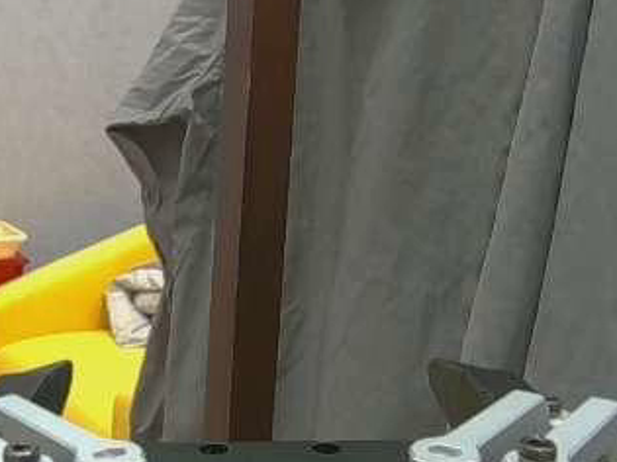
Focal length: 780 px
hey which is further back, pixel (296, 384) or pixel (457, 91)
Use a full sentence.
Answer:
Between pixel (296, 384) and pixel (457, 91), the greater distance from the camera belongs to pixel (296, 384).
Do you think pixel (83, 145) or pixel (322, 161) is closer to the camera? Use a full sentence.
Answer:
Between pixel (83, 145) and pixel (322, 161), the lens is nearest to pixel (322, 161).
Estimate the real-world distance between pixel (20, 302) and pixel (322, 161). Report lengths in cm. Use a full sentence.
Answer:
As the crow flies, pixel (20, 302) to pixel (322, 161) is 114.3 centimeters.
